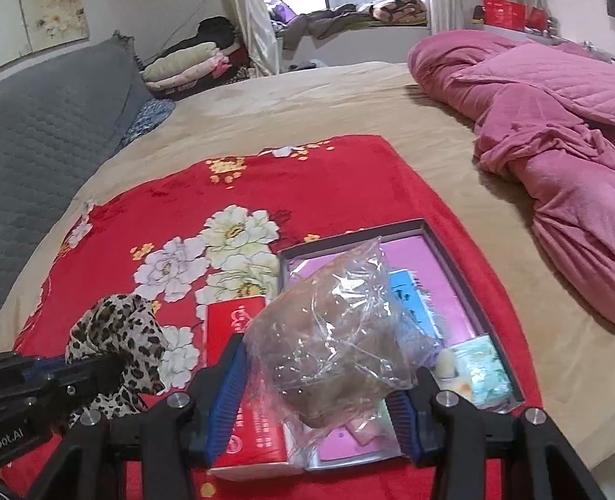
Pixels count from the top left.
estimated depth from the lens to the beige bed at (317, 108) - 1008 millimeters
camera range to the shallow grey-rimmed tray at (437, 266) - 406 millimeters
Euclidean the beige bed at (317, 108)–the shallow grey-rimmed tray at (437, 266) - 809 millimeters
